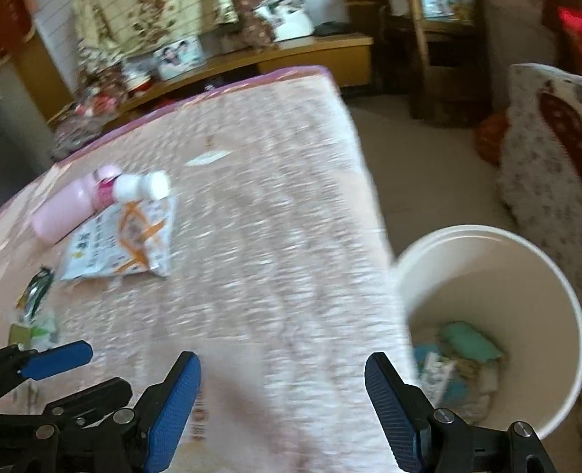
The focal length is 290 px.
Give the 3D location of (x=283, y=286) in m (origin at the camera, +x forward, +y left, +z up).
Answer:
(0.221, 0.005, -0.038)

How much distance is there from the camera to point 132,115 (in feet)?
4.365

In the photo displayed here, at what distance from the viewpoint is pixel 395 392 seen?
0.080 metres

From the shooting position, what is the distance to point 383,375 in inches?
3.59

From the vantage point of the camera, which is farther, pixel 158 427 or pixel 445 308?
pixel 445 308

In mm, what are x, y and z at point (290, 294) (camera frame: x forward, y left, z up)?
(215, 0, -43)

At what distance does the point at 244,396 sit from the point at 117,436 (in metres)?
0.124

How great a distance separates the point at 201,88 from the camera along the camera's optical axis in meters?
1.379

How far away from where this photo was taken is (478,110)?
1.087m

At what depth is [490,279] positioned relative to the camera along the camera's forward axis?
0.351m

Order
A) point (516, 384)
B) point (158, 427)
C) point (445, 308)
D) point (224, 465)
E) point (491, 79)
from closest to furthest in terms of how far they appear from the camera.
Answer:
point (158, 427) < point (224, 465) < point (516, 384) < point (445, 308) < point (491, 79)

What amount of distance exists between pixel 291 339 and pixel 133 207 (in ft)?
0.661

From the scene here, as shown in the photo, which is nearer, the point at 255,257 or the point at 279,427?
the point at 279,427

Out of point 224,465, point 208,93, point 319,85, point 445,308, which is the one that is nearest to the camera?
point 224,465

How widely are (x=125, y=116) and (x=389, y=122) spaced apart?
4.390 feet

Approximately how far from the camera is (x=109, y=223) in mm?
267

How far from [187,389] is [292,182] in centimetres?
24.9

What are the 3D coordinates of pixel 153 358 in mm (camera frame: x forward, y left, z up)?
(198, 109, -93)

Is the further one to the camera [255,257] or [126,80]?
[126,80]

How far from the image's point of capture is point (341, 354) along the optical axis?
0.175 m

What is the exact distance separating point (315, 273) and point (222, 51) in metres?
1.671

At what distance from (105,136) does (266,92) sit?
54.8cm

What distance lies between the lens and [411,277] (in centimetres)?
33.0
